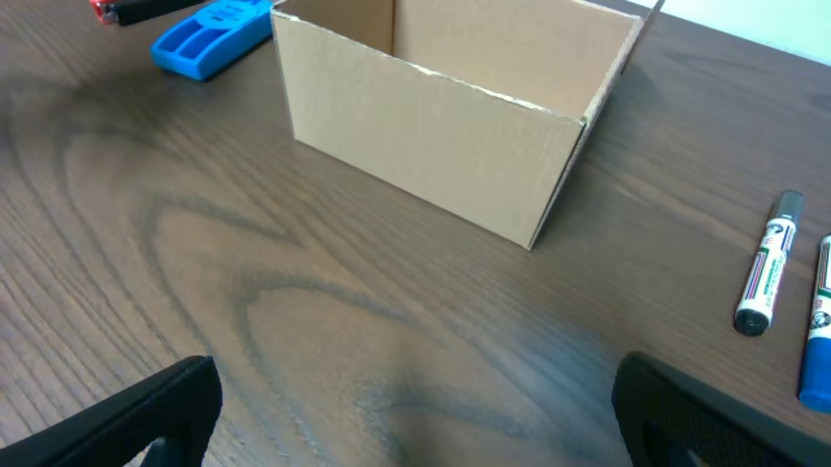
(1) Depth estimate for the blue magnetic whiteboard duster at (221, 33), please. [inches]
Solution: 14.5
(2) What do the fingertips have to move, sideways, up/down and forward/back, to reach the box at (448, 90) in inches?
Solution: right 0.7, up 1.9 and forward 6.1
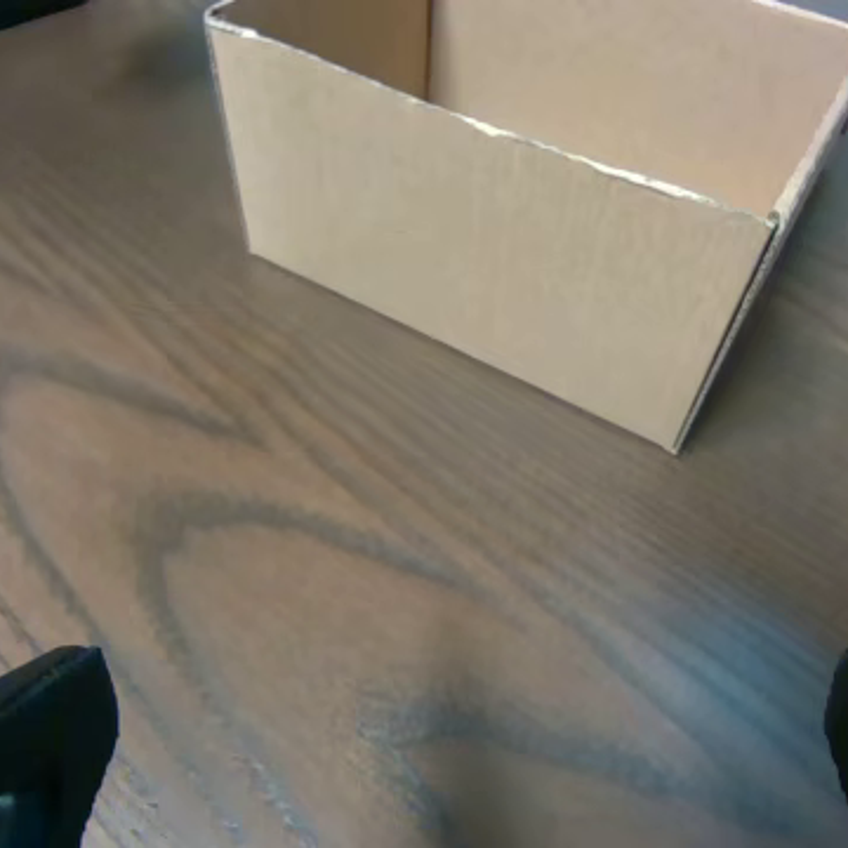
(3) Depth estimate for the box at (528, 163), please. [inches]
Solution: 8.5
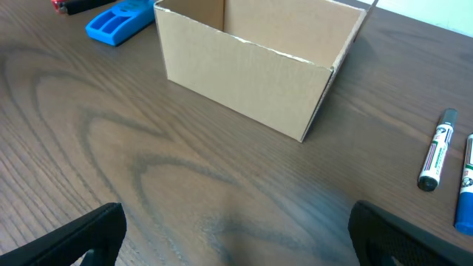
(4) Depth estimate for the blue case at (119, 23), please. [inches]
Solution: 14.2
